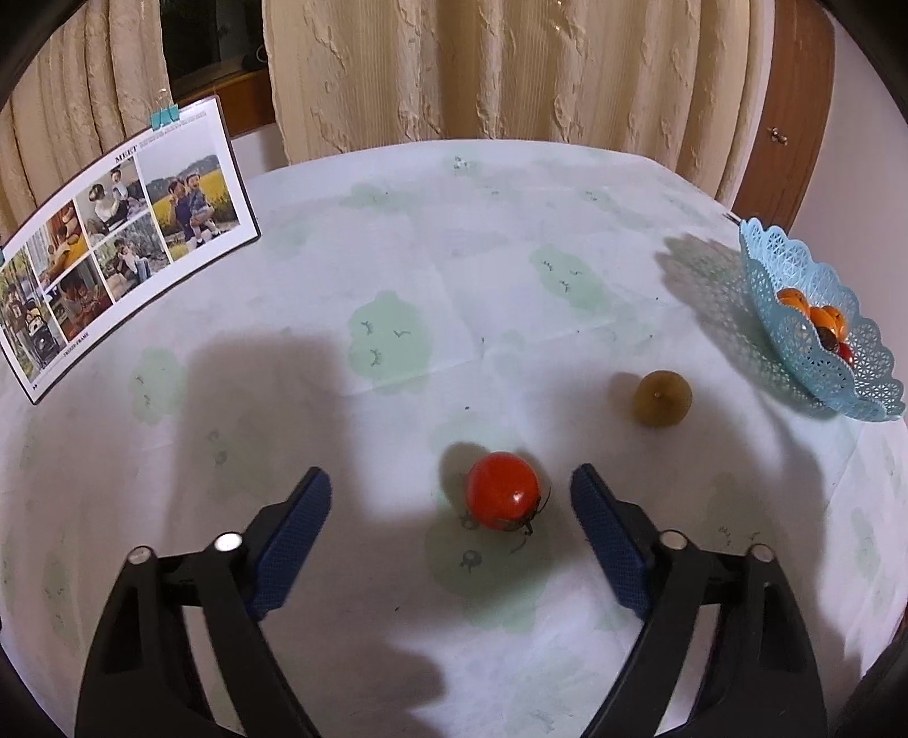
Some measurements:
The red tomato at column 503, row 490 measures 3 cm across.
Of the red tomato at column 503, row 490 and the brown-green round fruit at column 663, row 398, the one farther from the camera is the brown-green round fruit.
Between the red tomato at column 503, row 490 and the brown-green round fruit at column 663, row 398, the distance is 8 cm.
